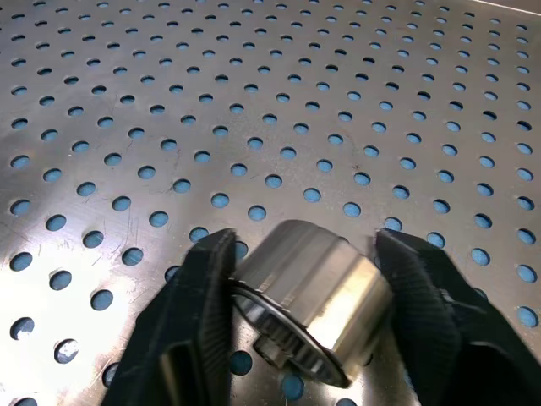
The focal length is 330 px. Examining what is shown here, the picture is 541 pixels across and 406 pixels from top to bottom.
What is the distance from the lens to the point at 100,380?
0.289ft

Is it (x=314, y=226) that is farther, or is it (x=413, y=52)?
(x=413, y=52)

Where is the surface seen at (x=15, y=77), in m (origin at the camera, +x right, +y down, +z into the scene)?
(-0.117, -0.060, 0.153)

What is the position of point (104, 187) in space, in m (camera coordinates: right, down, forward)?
(-0.060, -0.007, 0.122)

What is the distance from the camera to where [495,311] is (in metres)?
0.06

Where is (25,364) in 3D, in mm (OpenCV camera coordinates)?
(-65, 43, 89)

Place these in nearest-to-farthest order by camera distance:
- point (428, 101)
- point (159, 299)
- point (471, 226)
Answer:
1. point (159, 299)
2. point (471, 226)
3. point (428, 101)

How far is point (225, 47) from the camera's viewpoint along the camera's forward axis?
173 mm

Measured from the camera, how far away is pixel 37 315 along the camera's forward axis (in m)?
0.10

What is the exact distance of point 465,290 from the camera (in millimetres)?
70

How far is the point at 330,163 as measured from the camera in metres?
0.13

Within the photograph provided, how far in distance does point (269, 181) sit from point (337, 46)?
100 mm

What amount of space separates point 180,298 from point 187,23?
169 mm

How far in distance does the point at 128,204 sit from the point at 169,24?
0.400 ft

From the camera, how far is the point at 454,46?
7.37 inches

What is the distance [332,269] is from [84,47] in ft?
0.56

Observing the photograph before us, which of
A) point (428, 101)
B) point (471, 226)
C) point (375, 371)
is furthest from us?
point (428, 101)

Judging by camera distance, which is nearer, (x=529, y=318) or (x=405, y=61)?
(x=529, y=318)

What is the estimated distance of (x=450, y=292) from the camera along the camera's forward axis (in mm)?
69

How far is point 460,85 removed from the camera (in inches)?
6.67

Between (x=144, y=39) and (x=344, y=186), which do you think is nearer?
(x=344, y=186)

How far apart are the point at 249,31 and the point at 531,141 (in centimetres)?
14.9
